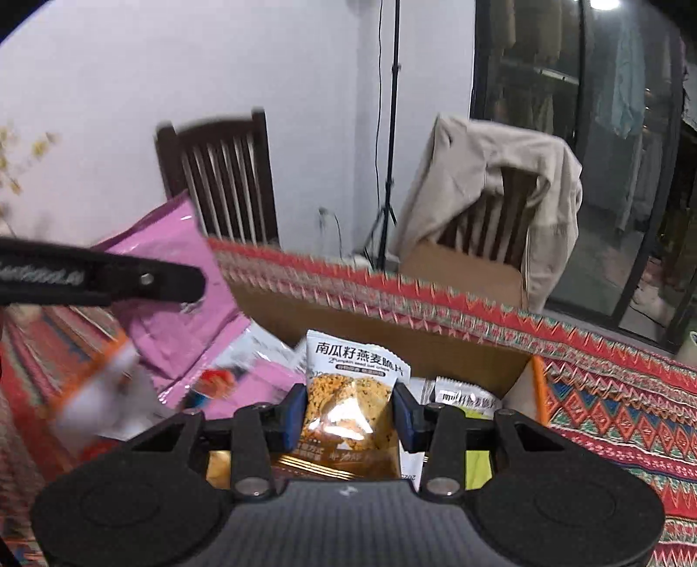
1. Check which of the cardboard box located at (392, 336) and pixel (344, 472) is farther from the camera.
The cardboard box located at (392, 336)
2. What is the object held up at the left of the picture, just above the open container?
It is a pink or purple packet.
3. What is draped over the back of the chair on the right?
A light beige cloth or garment is draped over the back of that chair.
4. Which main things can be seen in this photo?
In view are a black gripper, snack packets in a cardboard box, a patterned tablecloth, two wooden chairs, a thin black stand, and a glass-doored closet with clothes.
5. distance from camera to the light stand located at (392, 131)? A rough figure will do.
Approximately 50 inches
